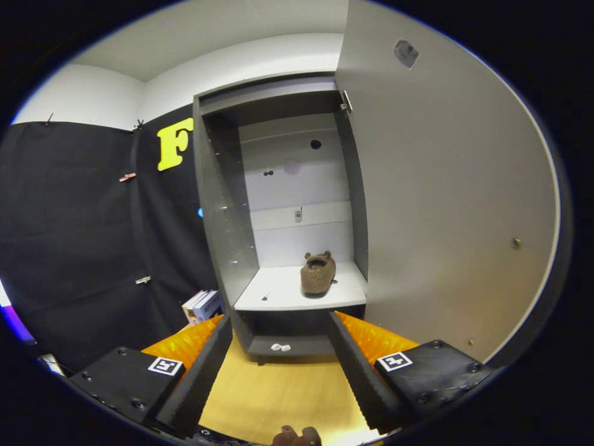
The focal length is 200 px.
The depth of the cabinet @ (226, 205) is 19.3 inches.
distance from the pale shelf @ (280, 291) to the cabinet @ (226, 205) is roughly 11.7 inches
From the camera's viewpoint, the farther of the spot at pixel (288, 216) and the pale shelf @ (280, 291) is the spot at pixel (288, 216).
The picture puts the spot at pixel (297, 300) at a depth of 17.9 inches.
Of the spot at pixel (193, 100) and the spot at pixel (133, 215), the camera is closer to the spot at pixel (193, 100).
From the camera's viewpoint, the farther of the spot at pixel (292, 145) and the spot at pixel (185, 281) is the spot at pixel (185, 281).
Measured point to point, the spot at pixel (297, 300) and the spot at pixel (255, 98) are 21.6 inches apart.
